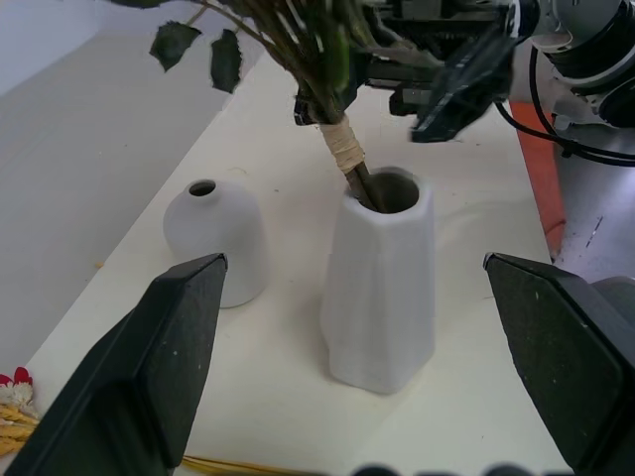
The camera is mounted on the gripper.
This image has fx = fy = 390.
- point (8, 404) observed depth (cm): 25.2
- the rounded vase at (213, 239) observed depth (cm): 26.3
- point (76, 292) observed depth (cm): 32.9
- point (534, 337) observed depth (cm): 8.1
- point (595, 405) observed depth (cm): 6.3
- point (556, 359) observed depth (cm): 7.3
